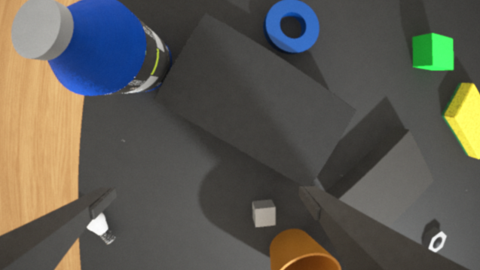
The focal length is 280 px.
how much further does the gripper need to advance to be level with the bulb at (102, 228)
Answer: around 178mm
Shift needed to aim at the block at (432, 52), excluding any forward motion?
Answer: 281mm to the right; 107mm up
find the forward offset of the box at (255, 101) from the fingertips along the gripper's pointing direction
Answer: around 155mm
how far do the fingers have to go forward to get to the block at (432, 52)
Answer: around 173mm
What's the approach-axis offset to the roll of tape at (301, 16) from the fingertips?
Answer: around 192mm
Which way, and how far, should the hand shift sideways to be centered on the bulb at (102, 228)?
Answer: 149mm to the left
How far forward until the jaws are level with the bottle at (92, 45)?
Answer: around 16mm
how far in front of the tool tip is the block at (264, 213), along the approach
Answer: around 183mm
